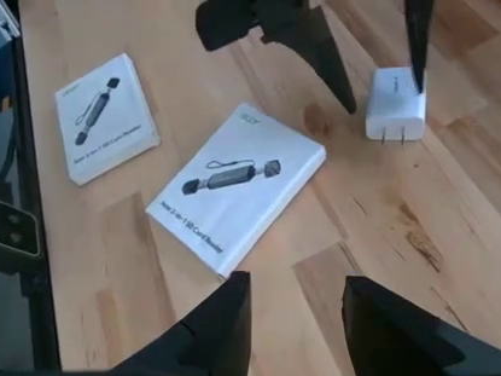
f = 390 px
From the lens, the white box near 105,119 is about 35.5 centimetres away.
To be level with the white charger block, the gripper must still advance 17.5 centimetres.
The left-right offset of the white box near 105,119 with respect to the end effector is 15.7 centimetres to the left.
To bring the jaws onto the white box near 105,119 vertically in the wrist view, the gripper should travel 1.6 centimetres up.
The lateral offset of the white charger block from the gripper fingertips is 7.7 centimetres to the right.
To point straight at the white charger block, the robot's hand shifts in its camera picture up.
